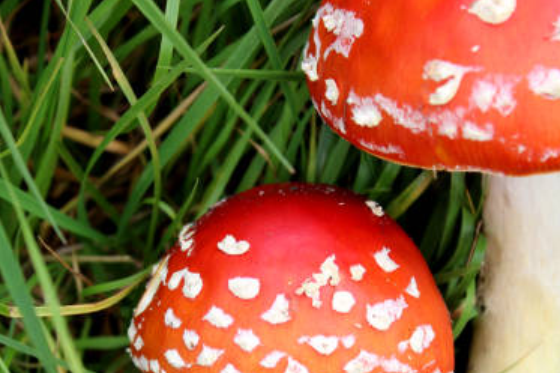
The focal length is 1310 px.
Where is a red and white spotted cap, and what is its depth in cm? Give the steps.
Location: (296, 310)
Edge pixels: (143, 295), (449, 325)
Size in the image = √((449 − 143)² + (325 − 295)²) = 307 px
Real size ≈ 6.7 cm
Depth = focal length × real size ÷ size in the image = 1310 × 6.7 ÷ 307 = 28.6 cm
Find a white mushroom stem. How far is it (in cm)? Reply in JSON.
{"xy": [529, 372], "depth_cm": 32.4}
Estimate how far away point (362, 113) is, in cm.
27.1
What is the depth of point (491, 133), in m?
0.256
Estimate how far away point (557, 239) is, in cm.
31.1
